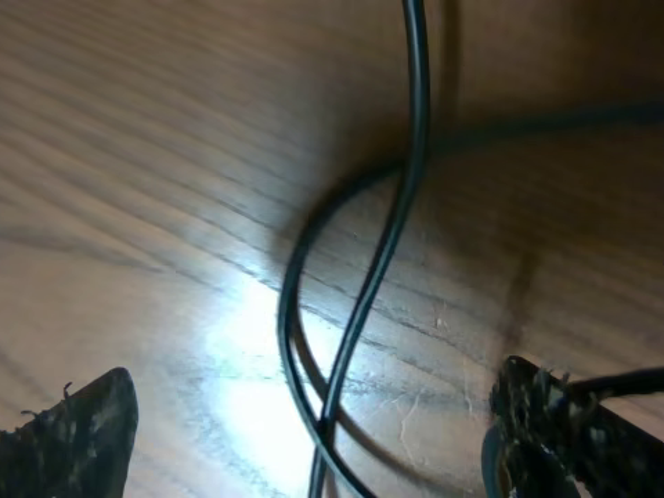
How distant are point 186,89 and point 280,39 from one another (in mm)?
32

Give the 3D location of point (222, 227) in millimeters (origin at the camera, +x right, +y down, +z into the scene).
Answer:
(-35, -7, 140)

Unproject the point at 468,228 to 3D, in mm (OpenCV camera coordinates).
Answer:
(38, -6, 130)

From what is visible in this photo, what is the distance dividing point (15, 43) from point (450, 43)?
0.14 metres

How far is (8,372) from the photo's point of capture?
16.6 centimetres

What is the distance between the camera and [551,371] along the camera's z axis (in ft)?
0.44

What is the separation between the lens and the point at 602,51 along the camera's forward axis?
116 millimetres

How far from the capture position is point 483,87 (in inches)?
4.77

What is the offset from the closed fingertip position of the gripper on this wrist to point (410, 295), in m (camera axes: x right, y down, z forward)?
(0.029, -0.021, 0.042)

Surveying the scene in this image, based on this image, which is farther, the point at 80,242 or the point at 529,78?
the point at 80,242

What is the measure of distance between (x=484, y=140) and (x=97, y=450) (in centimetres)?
11.6

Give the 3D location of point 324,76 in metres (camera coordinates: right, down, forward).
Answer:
(-0.002, -0.048, 0.126)

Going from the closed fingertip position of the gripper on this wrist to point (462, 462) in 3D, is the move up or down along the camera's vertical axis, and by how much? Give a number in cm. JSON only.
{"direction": "down", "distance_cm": 3.4}

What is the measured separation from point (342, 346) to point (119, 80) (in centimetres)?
10.8

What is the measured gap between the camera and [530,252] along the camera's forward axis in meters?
0.13

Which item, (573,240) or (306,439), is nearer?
(573,240)

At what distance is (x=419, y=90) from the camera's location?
12.2cm

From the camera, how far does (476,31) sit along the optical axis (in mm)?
118

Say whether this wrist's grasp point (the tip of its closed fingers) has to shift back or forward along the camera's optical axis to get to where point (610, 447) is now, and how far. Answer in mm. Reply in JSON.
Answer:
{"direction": "back", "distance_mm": 33}

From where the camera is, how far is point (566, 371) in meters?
0.14

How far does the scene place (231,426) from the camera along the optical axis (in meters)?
0.16

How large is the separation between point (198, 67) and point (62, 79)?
0.154 feet

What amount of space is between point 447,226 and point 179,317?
0.301ft

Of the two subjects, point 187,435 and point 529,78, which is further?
point 187,435

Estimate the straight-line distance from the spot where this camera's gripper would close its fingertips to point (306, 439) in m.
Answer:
0.07
